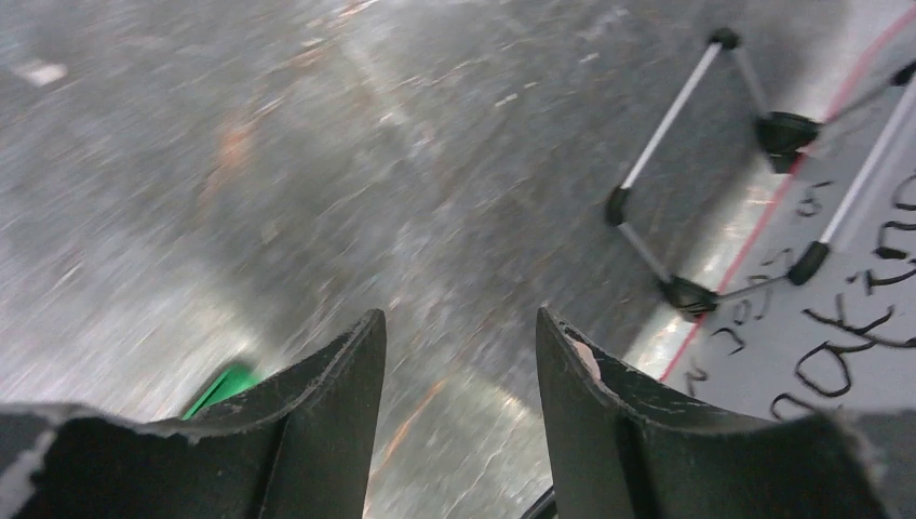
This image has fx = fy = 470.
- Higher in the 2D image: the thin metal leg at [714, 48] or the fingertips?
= the thin metal leg at [714, 48]
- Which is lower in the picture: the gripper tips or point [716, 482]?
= point [716, 482]
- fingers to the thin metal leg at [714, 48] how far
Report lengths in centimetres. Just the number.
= 29.1
